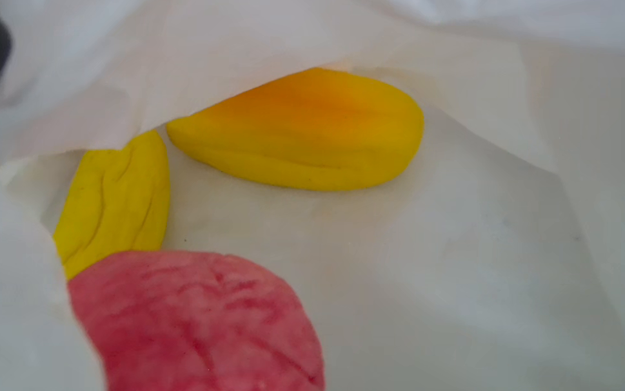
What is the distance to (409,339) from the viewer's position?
19.6cm

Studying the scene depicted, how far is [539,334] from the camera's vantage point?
199 mm

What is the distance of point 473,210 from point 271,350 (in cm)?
16.1

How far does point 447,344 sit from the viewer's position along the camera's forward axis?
0.20 metres

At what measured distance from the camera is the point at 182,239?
0.21 metres

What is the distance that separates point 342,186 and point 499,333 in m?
0.08

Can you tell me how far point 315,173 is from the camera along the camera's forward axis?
216 mm

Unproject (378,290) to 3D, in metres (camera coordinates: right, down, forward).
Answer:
(0.025, 0.039, 0.205)

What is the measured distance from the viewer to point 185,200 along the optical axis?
0.733ft

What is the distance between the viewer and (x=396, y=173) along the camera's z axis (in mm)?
226

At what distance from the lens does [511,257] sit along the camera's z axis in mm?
214

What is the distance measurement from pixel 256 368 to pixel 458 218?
161 millimetres

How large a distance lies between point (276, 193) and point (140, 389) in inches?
6.26

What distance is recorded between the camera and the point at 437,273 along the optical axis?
210mm

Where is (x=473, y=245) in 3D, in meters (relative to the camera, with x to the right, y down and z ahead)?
(0.066, 0.020, 0.216)

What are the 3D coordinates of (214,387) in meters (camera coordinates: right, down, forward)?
(-0.017, 0.031, 0.075)
